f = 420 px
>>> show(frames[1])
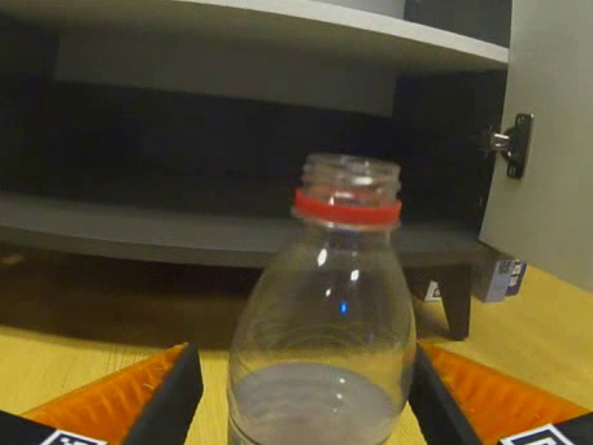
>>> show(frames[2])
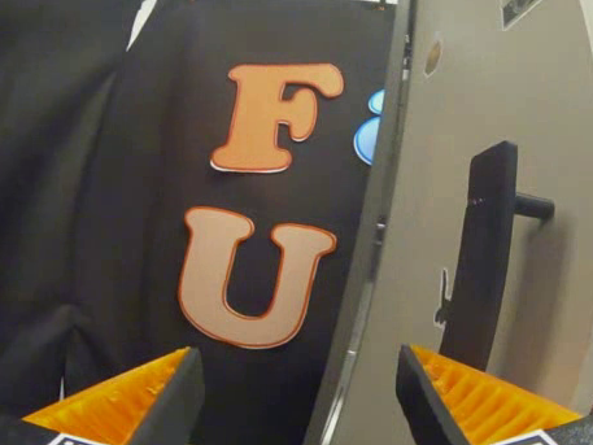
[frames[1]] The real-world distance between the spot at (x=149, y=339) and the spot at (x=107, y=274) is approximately 132 millimetres.
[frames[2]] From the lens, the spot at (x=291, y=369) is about 802 millimetres away.
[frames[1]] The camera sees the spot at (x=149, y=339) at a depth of 373 millimetres.
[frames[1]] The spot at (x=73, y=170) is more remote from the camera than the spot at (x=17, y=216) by 169 millimetres.
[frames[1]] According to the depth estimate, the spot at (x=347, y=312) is 113 millimetres from the camera.
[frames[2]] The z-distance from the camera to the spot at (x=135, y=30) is 954 millimetres.
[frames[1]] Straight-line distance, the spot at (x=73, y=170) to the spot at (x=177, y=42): 223 millimetres.
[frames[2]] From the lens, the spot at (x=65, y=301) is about 789 millimetres away.
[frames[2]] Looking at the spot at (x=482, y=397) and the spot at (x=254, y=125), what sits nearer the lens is the spot at (x=482, y=397).
